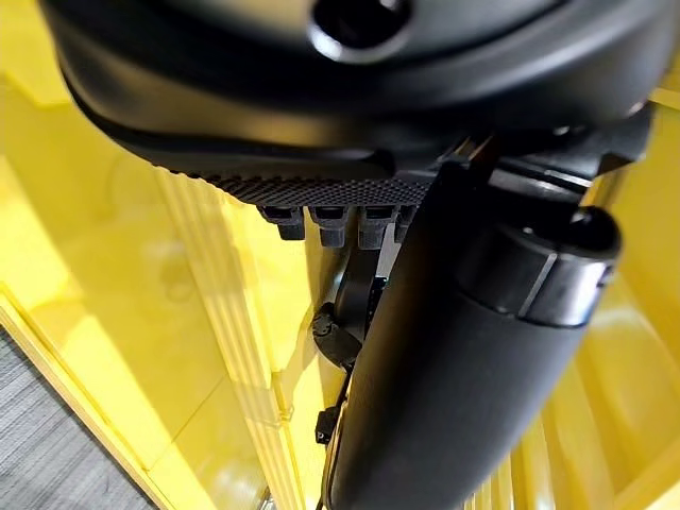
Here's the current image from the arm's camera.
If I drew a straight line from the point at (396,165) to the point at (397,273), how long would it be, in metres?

approximately 0.024 metres

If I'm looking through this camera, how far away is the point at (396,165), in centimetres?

approximately 6.4 centimetres

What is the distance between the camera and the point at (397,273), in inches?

approximately 2.9 inches

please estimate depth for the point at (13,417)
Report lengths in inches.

approximately 22.2 inches

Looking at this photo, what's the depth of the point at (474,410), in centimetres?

approximately 7.0 centimetres

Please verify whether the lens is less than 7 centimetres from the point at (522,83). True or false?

true

